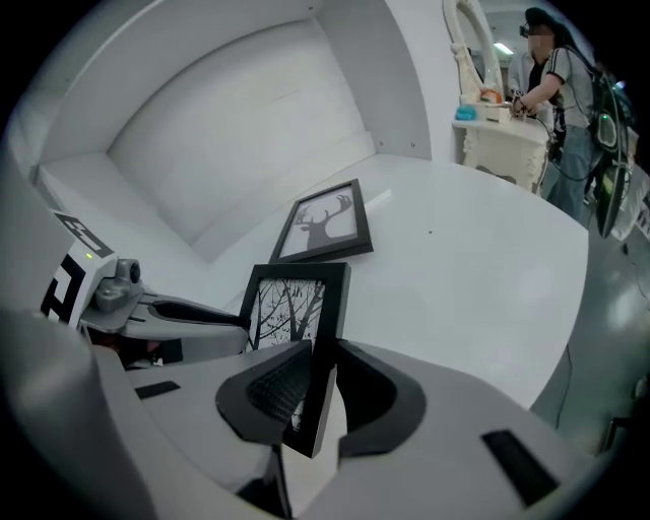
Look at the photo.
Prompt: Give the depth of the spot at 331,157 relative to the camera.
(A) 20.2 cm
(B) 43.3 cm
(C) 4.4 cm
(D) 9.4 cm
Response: B

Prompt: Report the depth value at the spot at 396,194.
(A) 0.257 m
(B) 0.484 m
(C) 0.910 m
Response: A

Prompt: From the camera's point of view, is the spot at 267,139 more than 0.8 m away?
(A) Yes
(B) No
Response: B

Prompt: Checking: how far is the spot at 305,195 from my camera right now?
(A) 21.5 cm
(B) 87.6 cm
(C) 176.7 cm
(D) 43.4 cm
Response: D

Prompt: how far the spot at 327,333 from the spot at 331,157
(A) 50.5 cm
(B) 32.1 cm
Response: A

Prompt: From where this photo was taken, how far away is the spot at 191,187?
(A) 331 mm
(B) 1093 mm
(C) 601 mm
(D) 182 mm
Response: A

